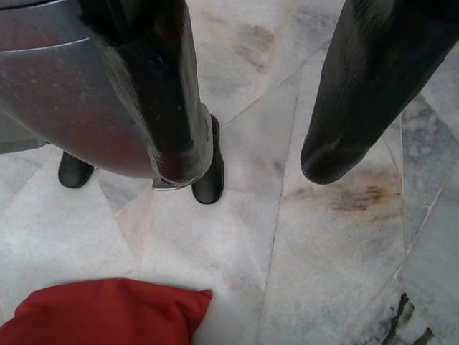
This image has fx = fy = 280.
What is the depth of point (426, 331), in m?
0.566
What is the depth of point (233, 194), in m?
0.602
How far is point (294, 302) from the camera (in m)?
0.581
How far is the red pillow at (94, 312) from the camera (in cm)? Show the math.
True size: about 33.7 cm
Opposite edges: (16, 312), (205, 312)
Size in the image = 205 - 16 = 189 px
Depth = focal length * true size / size in the image = 280 * 33.7 / 189 = 49.9 cm
